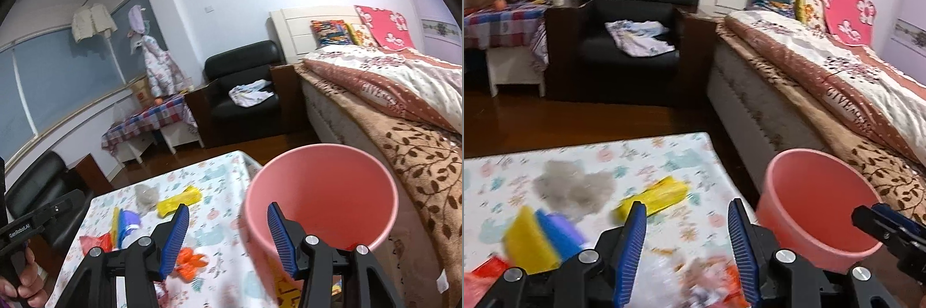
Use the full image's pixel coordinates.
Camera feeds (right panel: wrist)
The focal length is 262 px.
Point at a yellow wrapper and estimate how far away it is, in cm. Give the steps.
Position in the image: (656, 195)
Edge pixels: (644, 190), (656, 214)
Span in pixels = √((656 - 644)² + (214 - 190)²) = 27 px
Real span ≈ 3.2 cm
Depth = focal length · real span / span in pixels = 262 · 3.2 / 27 = 31.1 cm
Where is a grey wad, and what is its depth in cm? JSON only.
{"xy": [576, 186], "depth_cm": 28.3}
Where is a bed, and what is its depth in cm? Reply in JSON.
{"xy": [877, 98], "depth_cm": 56.3}
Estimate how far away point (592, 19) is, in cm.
142.3
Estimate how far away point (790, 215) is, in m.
0.481
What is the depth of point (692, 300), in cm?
19.2
